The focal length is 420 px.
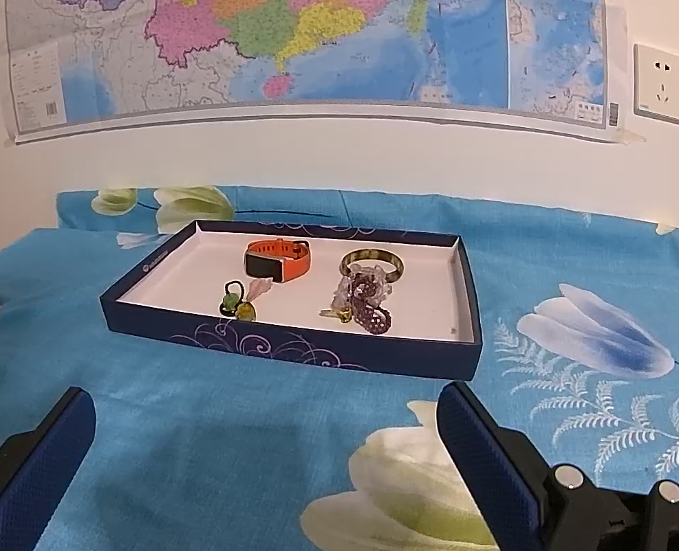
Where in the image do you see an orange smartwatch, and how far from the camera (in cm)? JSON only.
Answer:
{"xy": [277, 260], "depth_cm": 38.8}

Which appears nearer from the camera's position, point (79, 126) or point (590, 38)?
point (590, 38)

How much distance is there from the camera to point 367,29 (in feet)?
1.411

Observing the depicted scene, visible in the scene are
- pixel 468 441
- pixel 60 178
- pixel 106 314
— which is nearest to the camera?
pixel 468 441

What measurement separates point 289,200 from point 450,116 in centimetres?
22.6

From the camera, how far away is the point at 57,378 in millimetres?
260

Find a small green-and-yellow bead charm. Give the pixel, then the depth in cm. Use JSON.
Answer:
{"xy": [234, 301], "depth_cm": 35.1}

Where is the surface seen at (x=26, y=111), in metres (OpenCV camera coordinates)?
(-0.524, -0.290, 0.537)

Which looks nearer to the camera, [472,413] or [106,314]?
[472,413]

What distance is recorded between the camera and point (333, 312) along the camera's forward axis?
1.146 ft

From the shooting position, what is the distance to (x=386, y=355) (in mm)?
280

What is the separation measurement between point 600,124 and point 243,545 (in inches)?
21.68

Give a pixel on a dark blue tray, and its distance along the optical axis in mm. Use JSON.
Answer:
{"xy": [289, 351], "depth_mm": 293}

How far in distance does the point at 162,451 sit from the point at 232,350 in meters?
0.101

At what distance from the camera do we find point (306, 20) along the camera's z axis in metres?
0.433

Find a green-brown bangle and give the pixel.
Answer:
(370, 263)

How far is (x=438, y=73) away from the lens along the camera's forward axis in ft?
1.450

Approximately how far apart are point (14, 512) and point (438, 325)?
32.0 centimetres

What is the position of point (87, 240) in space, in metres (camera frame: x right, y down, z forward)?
(-0.338, -0.049, 0.496)

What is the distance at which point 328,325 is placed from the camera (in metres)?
0.336

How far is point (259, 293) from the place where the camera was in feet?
1.236
